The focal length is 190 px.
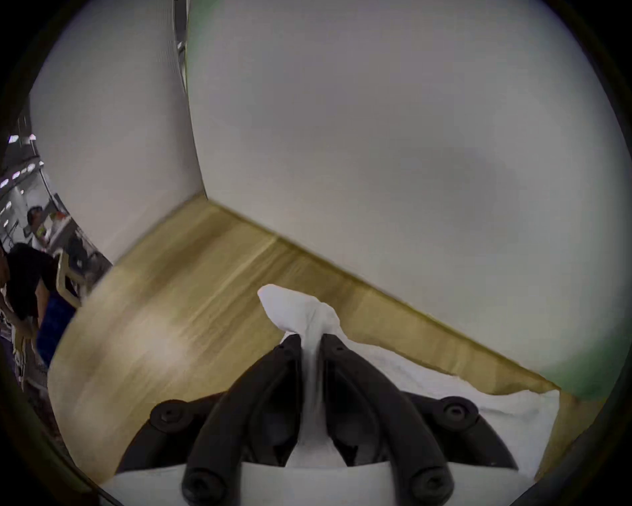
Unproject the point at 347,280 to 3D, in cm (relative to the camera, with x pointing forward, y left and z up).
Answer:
(22.0, -3.7, -3.2)

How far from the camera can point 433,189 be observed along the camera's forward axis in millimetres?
110

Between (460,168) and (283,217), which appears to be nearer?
(460,168)

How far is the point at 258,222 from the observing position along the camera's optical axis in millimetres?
260

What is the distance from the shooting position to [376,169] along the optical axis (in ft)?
0.414

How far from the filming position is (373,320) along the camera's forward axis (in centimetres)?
18.9

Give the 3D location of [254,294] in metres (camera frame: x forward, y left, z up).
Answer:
(0.213, 0.072, -0.049)

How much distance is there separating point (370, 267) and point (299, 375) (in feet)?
0.452

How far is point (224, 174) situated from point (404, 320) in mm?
299

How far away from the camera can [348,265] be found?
0.207 meters

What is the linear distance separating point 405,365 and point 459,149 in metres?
0.186

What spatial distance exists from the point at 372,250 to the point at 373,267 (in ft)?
0.072

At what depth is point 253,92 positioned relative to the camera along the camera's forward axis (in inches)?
5.20

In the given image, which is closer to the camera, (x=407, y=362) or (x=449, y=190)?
(x=449, y=190)

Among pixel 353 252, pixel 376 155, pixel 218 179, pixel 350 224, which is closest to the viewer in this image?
pixel 376 155

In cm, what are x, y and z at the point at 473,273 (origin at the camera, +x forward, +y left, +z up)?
(12.2, -13.2, -1.7)

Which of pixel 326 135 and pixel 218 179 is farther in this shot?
pixel 218 179

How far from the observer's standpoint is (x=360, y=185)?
14.2cm

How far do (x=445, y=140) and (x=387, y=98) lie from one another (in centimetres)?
4.5

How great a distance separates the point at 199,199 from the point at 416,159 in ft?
1.335

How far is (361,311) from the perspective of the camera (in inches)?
7.70

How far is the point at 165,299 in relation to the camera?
0.205 meters

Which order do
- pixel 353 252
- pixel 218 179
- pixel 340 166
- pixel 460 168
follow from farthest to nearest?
pixel 218 179 → pixel 353 252 → pixel 340 166 → pixel 460 168
